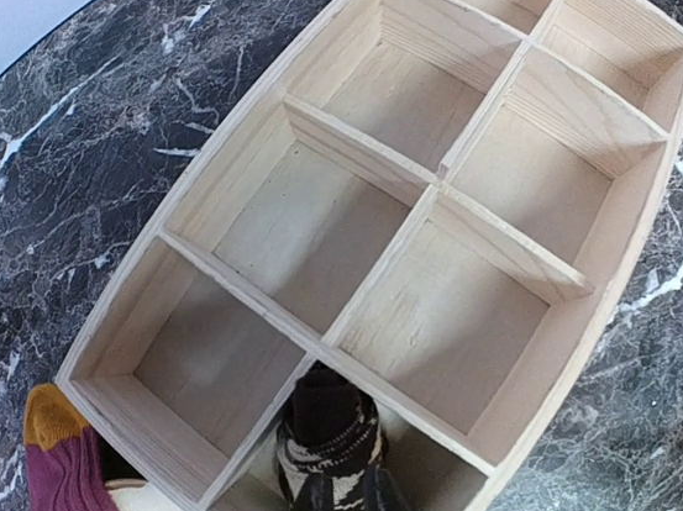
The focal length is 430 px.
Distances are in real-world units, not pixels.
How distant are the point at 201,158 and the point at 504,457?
152 mm

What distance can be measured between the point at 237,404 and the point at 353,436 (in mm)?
84

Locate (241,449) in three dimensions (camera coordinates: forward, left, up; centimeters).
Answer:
(13.4, 3.5, -6.7)

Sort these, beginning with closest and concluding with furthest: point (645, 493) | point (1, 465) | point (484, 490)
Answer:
point (484, 490)
point (645, 493)
point (1, 465)

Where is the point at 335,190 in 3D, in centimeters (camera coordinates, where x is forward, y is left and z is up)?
(20.0, 0.3, 3.1)

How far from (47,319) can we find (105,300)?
102 millimetres

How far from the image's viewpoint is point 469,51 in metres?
0.181

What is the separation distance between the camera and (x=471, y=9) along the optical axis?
15.5 cm

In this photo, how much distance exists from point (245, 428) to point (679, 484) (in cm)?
23.5

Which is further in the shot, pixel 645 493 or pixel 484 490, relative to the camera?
pixel 645 493

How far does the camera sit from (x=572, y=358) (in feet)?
0.416

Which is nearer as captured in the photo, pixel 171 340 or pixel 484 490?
pixel 484 490

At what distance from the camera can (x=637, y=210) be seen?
13.8 cm

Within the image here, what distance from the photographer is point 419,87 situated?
20.7 cm

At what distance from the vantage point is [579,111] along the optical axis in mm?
165

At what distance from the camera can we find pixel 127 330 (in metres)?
0.165

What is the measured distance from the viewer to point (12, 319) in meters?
0.206
